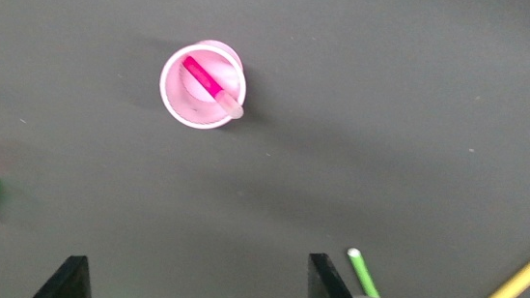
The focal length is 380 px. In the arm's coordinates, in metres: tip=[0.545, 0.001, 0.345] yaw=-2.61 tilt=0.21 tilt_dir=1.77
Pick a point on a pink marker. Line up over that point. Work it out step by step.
Pink marker: at (222, 97)
Spot straight below the gripper: (234, 109)
Gap right in the picture: about -0.011 m
Gap up in the picture: about 0.026 m
Picture right, in the arm's axes = (cos(yaw), sin(yaw)) = (cos(-2.61), sin(-2.61)) = (-0.862, -0.507)
Picture up, in the arm's axes = (-sin(yaw), cos(yaw)) = (0.507, -0.862)
Move = gap right * picture right + gap up * picture up = -0.011 * (-0.862, -0.507) + 0.026 * (0.507, -0.862) = (0.023, -0.017) m
New position = tip + move = (0.545, 0.001) + (0.023, -0.017) = (0.568, -0.016) m
Length of the move = sqrt(0.023^2 + (-0.017)^2) = 0.029 m
Already lined up (within 0.02 m)? 0.029 >= 0.02, so no
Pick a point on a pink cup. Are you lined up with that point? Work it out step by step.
Pink cup: at (187, 100)
Spot straight below the gripper: (234, 109)
Gap right in the picture: about -0.056 m
Gap up in the picture: about 0.020 m
Picture right, in the arm's axes = (cos(yaw), sin(yaw)) = (cos(-2.61), sin(-2.61)) = (-0.862, -0.507)
Picture up, in the arm's axes = (-sin(yaw), cos(yaw)) = (0.507, -0.862)
Move = gap right * picture right + gap up * picture up = -0.056 * (-0.862, -0.507) + 0.020 * (0.507, -0.862) = (0.058, 0.011) m
New position = tip + move = (0.545, 0.001) + (0.058, 0.011) = (0.603, 0.012) m
Length of the move = sqrt(0.058^2 + 0.011^2) = 0.059 m
Lined up (within 0.02 m)? 0.059 >= 0.02, so no
